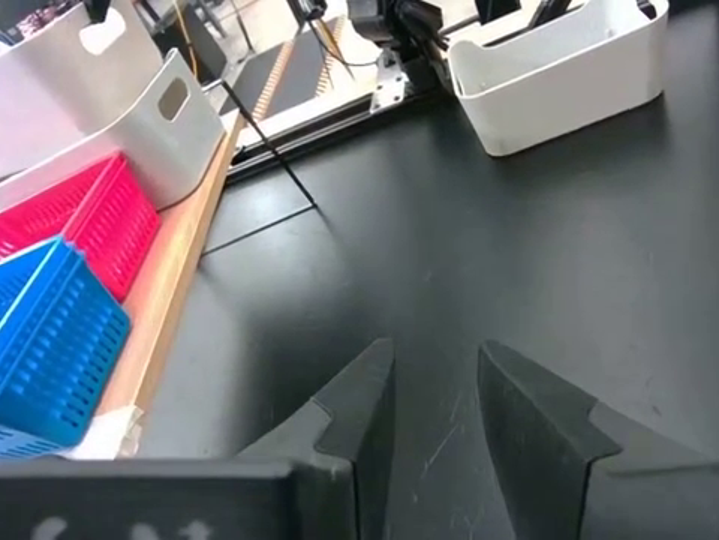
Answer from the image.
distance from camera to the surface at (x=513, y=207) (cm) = 44
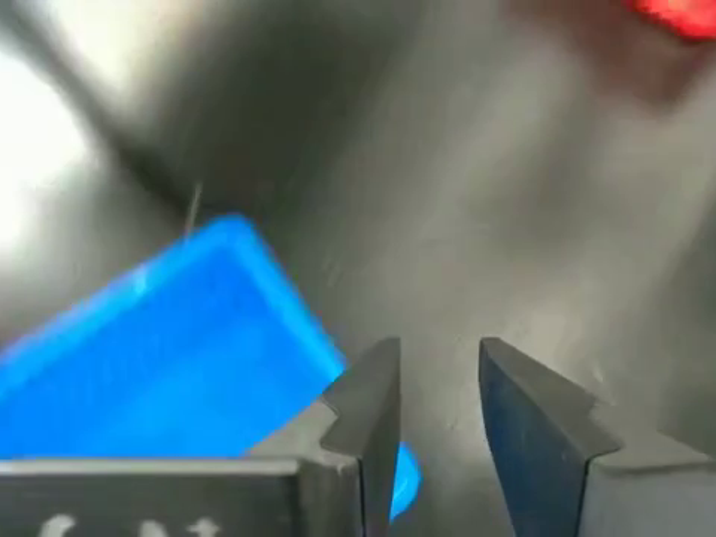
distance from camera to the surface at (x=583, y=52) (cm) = 26
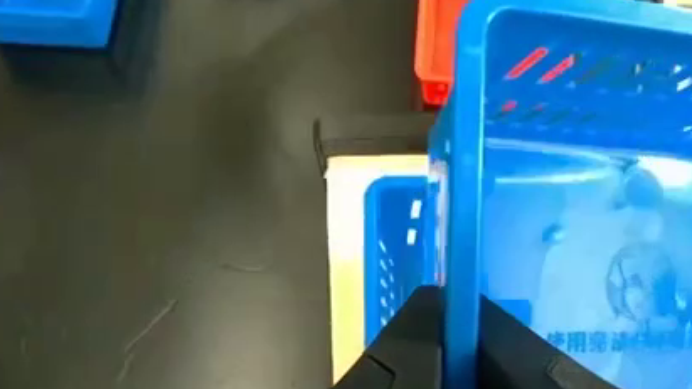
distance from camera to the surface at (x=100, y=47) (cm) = 48
